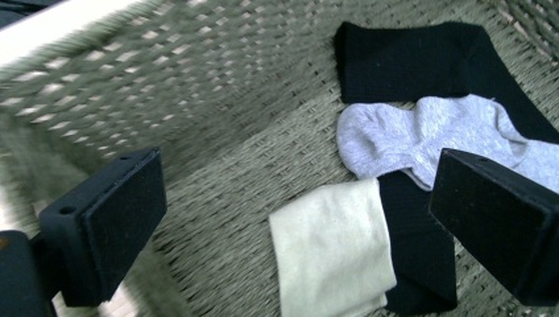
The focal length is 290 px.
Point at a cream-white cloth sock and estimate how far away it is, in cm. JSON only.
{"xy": [328, 226], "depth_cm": 19.9}
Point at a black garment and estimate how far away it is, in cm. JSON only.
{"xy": [401, 65], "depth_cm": 25.1}
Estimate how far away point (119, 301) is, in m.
0.116
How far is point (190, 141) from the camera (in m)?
0.229
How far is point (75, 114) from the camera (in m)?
0.152
